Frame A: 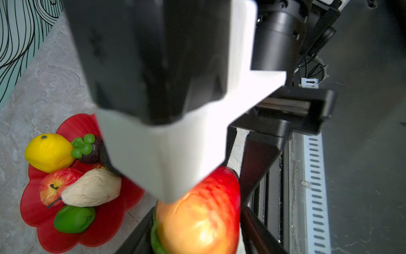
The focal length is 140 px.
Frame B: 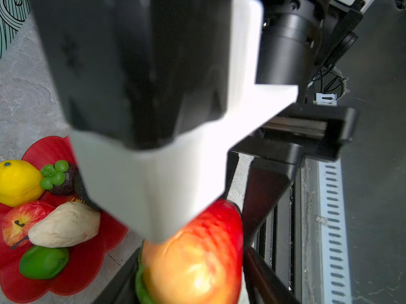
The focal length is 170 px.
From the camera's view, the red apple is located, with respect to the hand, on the left.
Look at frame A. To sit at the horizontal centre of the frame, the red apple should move right.
